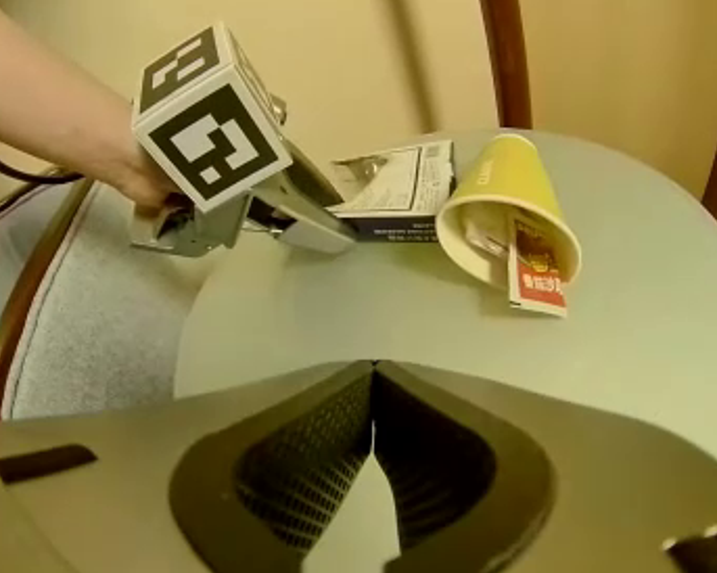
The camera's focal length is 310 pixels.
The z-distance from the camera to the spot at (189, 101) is 4.6 inches.
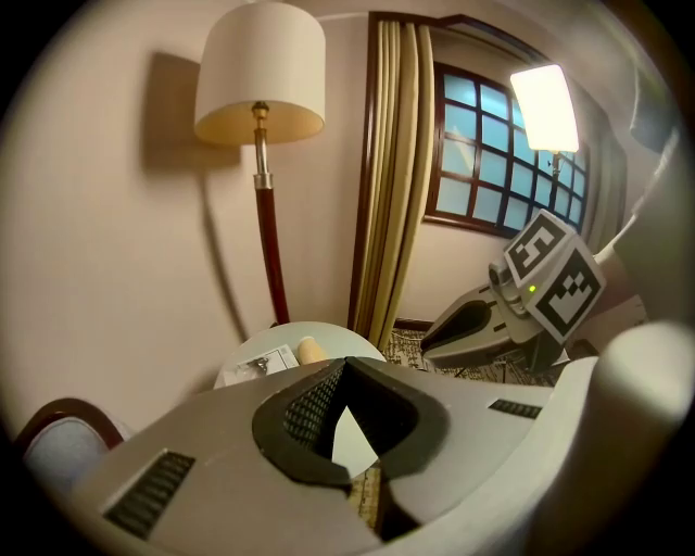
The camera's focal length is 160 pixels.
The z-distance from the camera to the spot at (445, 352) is 5.7 inches.
